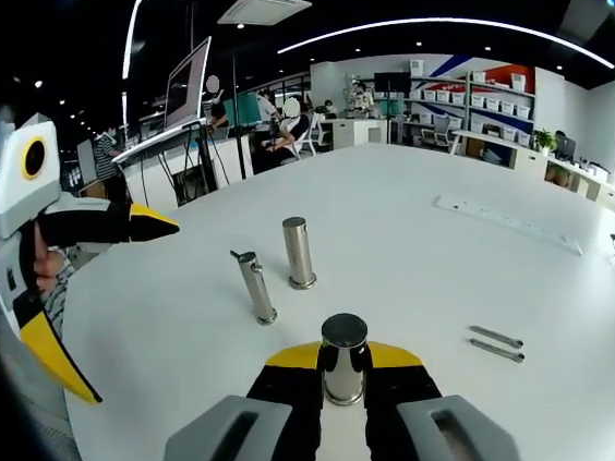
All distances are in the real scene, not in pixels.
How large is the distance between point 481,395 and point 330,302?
0.14 meters

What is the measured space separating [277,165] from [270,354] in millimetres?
2392

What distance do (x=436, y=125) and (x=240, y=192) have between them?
513.4 cm

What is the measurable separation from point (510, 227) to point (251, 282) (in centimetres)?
37.5

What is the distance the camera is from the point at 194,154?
1.75m

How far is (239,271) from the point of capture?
24.1 cm

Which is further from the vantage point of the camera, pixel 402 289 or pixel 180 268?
pixel 180 268

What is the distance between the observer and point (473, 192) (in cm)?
39.5

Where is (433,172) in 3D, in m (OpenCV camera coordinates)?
(0.319, -0.153, 0.519)

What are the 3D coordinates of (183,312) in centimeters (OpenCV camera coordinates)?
(-12.2, 7.6, 19.1)

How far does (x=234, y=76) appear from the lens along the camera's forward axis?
1411 mm

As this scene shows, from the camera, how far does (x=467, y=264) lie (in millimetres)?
207

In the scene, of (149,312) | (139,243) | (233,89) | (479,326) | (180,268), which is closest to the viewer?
(479,326)

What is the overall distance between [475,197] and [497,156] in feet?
15.18

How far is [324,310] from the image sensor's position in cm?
18.3

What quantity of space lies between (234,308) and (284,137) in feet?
8.11

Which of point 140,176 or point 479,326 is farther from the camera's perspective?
point 140,176

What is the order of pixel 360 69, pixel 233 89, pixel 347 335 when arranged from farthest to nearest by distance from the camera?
pixel 360 69, pixel 233 89, pixel 347 335

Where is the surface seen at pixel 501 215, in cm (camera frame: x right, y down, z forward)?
(33.2, -3.2, 29.7)

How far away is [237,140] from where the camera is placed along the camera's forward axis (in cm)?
169.0

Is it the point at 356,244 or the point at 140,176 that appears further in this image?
the point at 140,176

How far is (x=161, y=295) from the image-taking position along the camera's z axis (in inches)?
8.36

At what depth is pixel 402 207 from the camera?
345mm
